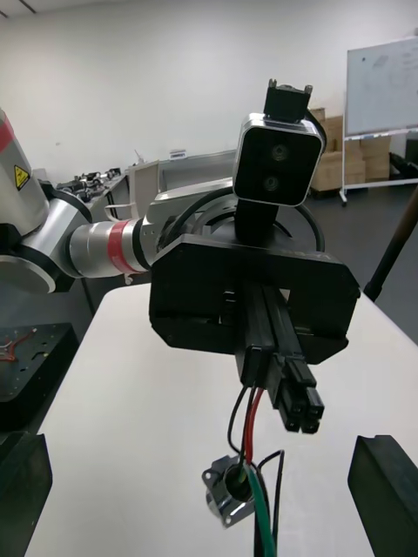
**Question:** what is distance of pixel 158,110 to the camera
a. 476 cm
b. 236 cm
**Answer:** a.

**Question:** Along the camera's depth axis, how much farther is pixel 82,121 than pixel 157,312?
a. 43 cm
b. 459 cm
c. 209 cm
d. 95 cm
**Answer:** b.

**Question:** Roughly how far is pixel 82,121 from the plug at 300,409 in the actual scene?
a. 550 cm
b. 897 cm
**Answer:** a.

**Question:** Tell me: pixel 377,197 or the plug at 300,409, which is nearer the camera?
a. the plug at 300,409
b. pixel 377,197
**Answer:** a.

